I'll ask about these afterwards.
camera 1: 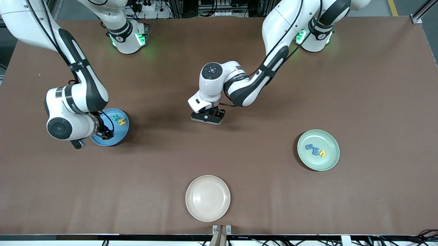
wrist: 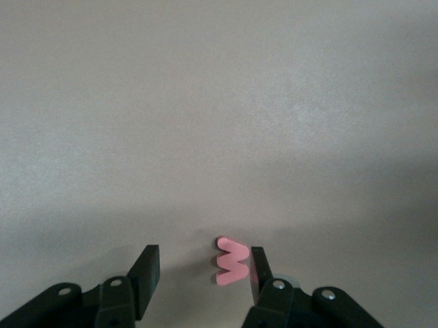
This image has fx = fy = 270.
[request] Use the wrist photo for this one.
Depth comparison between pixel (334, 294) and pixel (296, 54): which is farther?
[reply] pixel (296, 54)
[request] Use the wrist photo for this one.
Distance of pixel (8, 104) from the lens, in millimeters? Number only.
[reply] 195
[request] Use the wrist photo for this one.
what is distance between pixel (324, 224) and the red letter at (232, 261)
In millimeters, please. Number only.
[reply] 79
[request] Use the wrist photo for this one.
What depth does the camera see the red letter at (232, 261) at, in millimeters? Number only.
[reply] 198
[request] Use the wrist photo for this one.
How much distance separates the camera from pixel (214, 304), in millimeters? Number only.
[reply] 204
